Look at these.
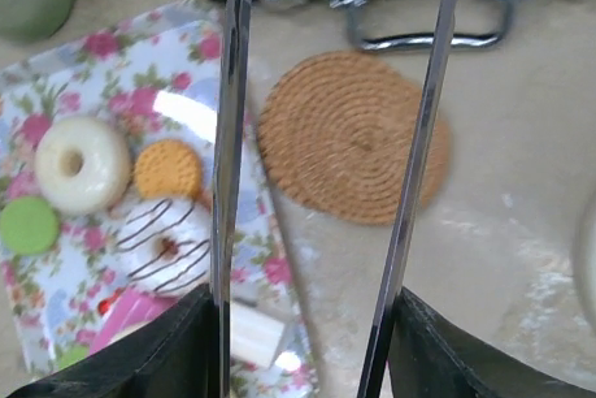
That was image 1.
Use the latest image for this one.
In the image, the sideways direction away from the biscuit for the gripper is right.
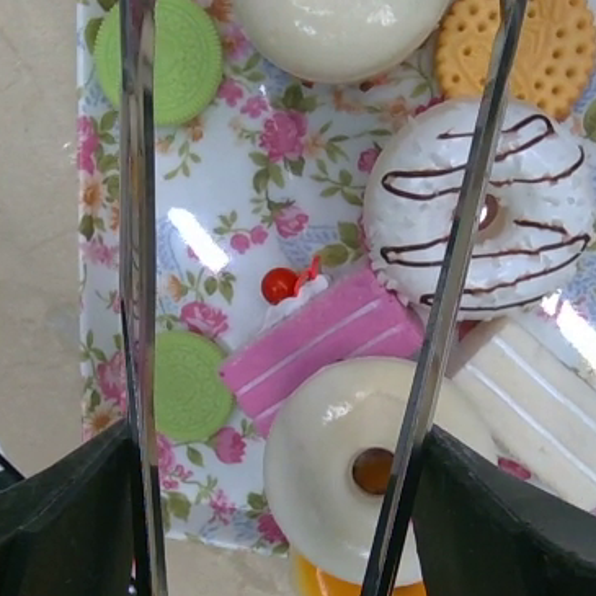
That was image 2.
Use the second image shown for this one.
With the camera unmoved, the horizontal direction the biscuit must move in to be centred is left.
